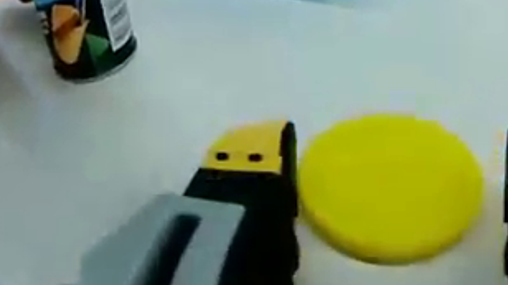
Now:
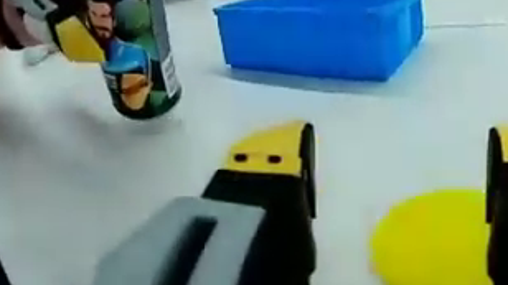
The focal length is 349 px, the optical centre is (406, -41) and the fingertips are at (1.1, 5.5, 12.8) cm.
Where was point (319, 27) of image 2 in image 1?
out of view
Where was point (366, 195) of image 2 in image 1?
[302, 115]
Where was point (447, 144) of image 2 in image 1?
[393, 65]
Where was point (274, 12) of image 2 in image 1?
out of view
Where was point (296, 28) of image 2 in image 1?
out of view
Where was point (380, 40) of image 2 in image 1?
out of view
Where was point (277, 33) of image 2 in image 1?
out of view
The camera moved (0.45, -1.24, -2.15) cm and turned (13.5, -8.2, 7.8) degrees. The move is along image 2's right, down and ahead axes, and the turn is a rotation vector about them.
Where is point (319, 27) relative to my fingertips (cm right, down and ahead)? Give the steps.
Same point in image 1: out of view, so can't triangulate
Estimated depth ≈ 33.3 cm
Right of the camera ≈ -8.7 cm
Down from the camera ≈ 6.7 cm
Offset = (right, down, depth) - fingertips = (-8.7, 6.7, 33.3) - (1.1, 5.5, 12.8) = (-9.8, 1.2, 20.5) cm
Would the fingertips close on that exact spot? no
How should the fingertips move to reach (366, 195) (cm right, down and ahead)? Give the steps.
Same point in image 1: (302, 115)
Lens distortion: too large to triangulate
Estimated depth ≈ 15.2 cm
Right of the camera ≈ -2.1 cm
Down from the camera ≈ 12.4 cm
Offset = (right, down, depth) - fingertips = (-2.1, 12.4, 15.2) - (1.1, 5.5, 12.8) = (-3.2, 6.9, 2.4) cm
Would the fingertips close on that exact spot? no
